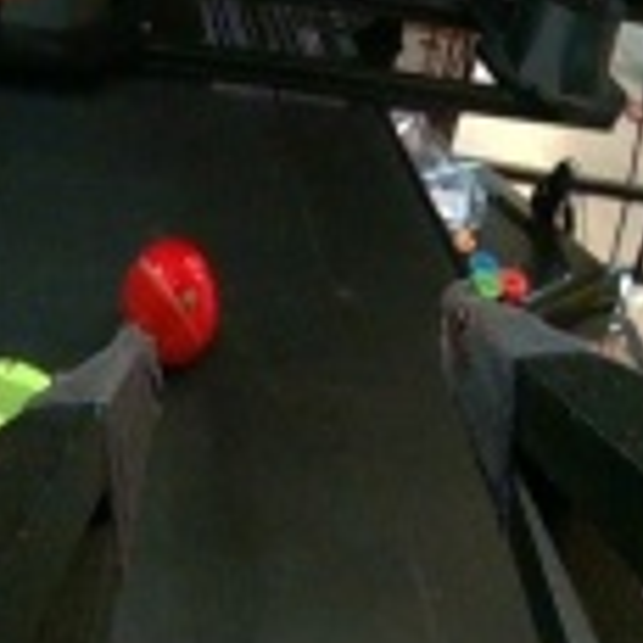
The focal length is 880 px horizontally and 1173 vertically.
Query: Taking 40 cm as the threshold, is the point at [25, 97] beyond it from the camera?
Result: Yes.
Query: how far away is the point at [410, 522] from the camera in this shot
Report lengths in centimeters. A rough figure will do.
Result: That's 47 cm.
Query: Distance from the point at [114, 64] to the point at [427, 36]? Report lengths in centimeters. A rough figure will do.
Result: Close to 42 cm.
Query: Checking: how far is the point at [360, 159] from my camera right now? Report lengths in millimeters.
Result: The camera is 704 mm from the point at [360, 159].
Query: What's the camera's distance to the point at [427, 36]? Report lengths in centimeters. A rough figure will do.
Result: About 98 cm from the camera.
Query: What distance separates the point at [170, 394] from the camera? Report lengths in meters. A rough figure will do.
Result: It's 0.49 m away.
